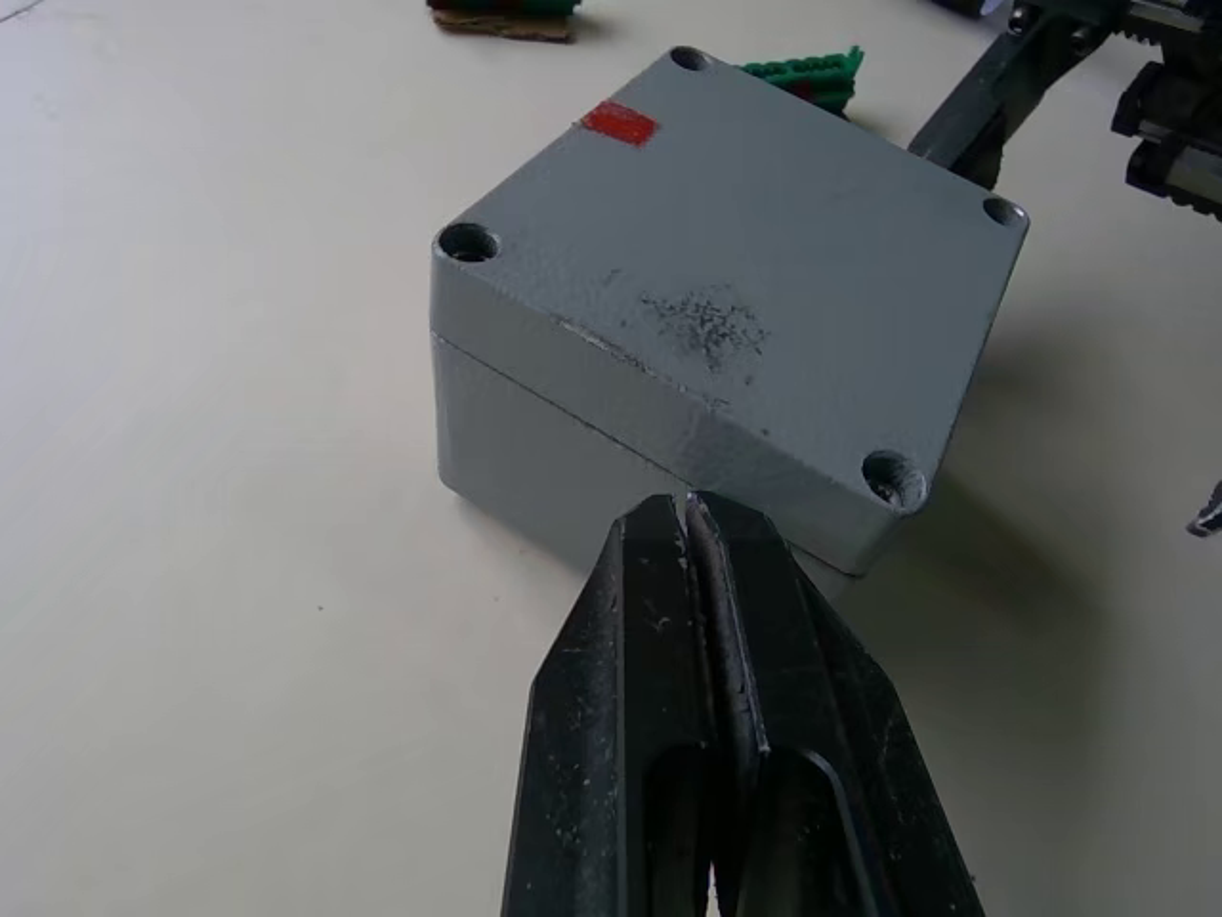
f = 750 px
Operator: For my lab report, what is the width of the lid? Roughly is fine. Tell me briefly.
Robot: I'd estimate 7cm.
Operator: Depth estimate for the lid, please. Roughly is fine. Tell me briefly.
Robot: Roughly 11cm.
